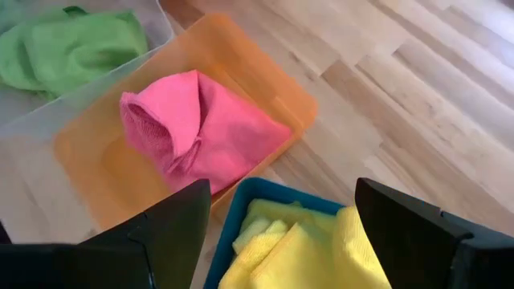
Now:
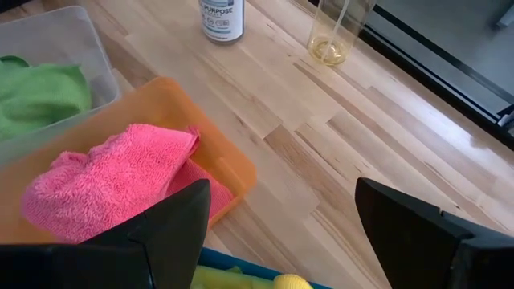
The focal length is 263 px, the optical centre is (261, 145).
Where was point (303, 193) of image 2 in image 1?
[364, 131]
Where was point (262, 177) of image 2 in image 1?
[319, 115]
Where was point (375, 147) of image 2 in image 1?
[451, 79]
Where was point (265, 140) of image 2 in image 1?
[322, 76]
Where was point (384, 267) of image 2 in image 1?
on the gripper
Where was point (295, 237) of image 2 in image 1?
[356, 175]
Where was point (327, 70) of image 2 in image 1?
out of view
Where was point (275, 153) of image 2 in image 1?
[333, 90]
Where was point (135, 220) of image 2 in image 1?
on the gripper
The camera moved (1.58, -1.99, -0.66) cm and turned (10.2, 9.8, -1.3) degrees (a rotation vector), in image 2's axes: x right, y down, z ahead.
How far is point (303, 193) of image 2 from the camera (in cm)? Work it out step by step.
Match in image 1: (364, 131)
Lens distortion: small
With the camera's turn undone = (364, 131) rotated by (-10.2, -9.8, 1.3) degrees = (315, 179)
Disparity in y = 179 − 193 = -14 px
Pixels from centre = 179 − 145 = 34 px
Depth = (focal length × move down − pixels from centre × move ahead) / disparity = (263 × (-1.99) − 34 × (-0.66)) / (-14) = (-523.37 − (-22.44)) / (-14) = -500.93 / (-14) = 35.8 cm
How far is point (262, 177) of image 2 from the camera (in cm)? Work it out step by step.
Match in image 1: (319, 115)
Lens distortion: small
With the camera's turn undone = (319, 115) rotated by (-10.2, -9.8, 1.3) degrees = (273, 163)
Disparity in y = 163 − 177 = -14 px
Pixels from centre = 163 − 145 = 18 px
Depth = (focal length × move down − pixels from centre × move ahead) / disparity = (263 × (-1.99) − 18 × (-0.66)) / (-14) = (-523.37 − (-11.88)) / (-14) = -511.49 / (-14) = 36.5 cm
